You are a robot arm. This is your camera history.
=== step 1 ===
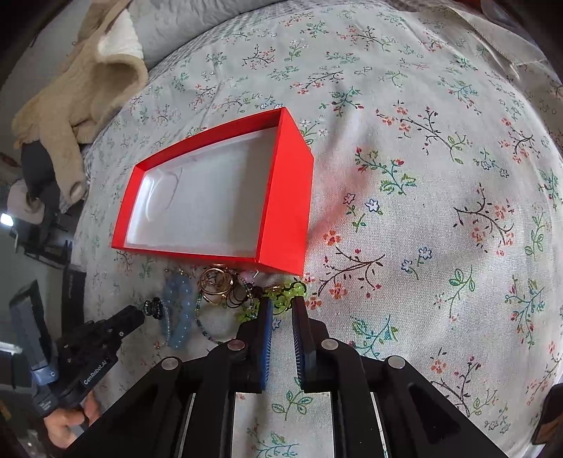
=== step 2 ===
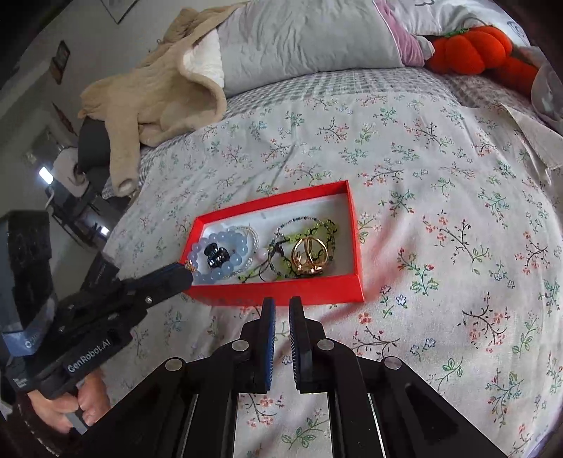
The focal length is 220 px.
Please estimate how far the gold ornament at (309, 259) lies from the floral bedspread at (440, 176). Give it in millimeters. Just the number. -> 201
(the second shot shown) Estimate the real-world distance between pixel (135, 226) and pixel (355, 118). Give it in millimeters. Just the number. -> 515
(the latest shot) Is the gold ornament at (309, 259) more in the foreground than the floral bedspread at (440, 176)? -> yep
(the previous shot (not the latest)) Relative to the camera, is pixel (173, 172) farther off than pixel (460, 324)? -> yep
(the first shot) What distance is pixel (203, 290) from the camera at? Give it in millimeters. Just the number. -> 172
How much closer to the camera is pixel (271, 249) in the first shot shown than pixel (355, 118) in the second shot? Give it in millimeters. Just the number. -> 209
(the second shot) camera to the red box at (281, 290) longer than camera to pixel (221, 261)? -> nope
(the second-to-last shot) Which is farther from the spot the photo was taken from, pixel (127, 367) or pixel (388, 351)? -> pixel (127, 367)
